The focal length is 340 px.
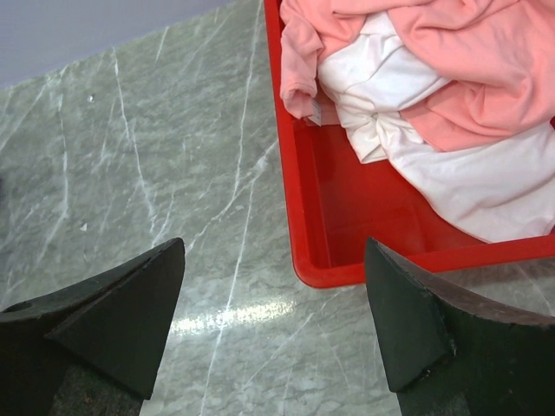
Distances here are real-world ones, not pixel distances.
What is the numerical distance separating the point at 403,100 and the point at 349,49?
0.082m

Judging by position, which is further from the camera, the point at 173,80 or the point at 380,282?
the point at 173,80

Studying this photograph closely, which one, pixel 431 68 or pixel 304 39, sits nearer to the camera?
pixel 431 68

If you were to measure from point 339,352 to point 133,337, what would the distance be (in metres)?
0.234

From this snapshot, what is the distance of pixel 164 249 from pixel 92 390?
0.056 meters

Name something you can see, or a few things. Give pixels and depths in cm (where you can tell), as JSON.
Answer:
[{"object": "white t-shirt", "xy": [434, 165], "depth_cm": 31.2}, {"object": "salmon-pink t-shirt", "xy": [468, 51], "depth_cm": 27.9}, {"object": "red tray", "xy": [347, 260]}]

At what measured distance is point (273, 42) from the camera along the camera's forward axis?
332mm

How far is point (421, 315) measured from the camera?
0.280 ft

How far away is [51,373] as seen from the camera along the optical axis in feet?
0.217

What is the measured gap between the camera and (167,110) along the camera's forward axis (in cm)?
44.3

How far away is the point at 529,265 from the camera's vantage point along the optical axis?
282 millimetres

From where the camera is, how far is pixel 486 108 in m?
0.290

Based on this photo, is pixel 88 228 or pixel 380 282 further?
pixel 88 228

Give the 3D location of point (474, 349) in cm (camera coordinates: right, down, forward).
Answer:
(3.5, 2.6, 6.1)

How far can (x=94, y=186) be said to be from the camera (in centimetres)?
43.1

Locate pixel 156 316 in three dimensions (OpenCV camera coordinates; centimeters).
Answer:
(-4.4, 3.8, 11.7)

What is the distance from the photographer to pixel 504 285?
0.282 meters

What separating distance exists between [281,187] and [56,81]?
1.384 ft
